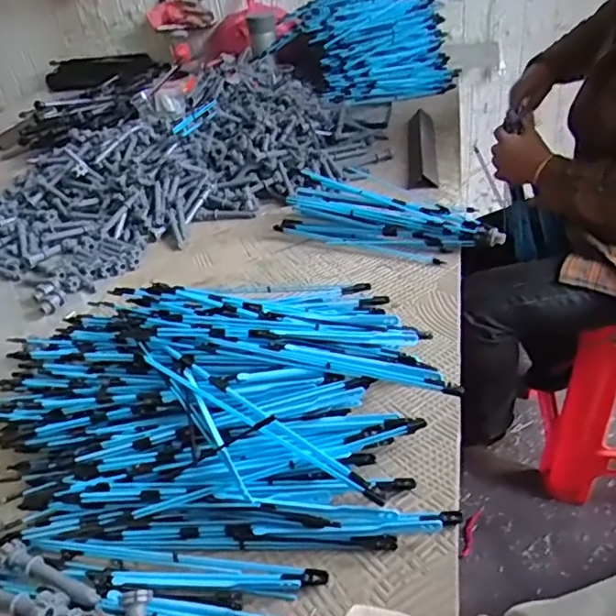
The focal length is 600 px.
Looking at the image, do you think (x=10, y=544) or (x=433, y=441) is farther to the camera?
(x=433, y=441)

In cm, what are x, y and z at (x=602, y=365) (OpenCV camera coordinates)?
(56.7, 11.0, 114.9)

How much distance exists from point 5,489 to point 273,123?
0.738 m

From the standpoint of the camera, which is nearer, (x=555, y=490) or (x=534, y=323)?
(x=534, y=323)

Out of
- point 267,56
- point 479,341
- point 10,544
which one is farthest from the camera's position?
point 267,56

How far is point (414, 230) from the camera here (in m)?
0.793

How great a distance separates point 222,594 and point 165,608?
4.1 centimetres

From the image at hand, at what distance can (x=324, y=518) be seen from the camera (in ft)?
1.513

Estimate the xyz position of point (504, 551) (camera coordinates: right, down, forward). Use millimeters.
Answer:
(397, 491, 1206)

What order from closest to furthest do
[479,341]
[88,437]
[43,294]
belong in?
1. [88,437]
2. [43,294]
3. [479,341]

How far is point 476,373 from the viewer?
3.615ft

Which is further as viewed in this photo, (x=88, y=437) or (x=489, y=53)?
(x=489, y=53)

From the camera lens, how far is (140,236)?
91.1 centimetres

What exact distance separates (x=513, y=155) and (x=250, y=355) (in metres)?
0.651

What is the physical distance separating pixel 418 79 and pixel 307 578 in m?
1.083

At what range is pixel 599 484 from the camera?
1274 mm

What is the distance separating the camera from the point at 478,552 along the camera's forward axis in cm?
121.0

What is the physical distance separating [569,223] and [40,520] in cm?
87.4

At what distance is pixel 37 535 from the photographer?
0.483 metres

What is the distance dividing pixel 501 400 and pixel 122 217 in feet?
2.544

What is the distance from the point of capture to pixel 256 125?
1.048 metres

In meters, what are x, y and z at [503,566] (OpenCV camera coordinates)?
(0.389, 0.513, 1.187)

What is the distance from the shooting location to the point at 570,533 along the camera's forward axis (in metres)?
1.220
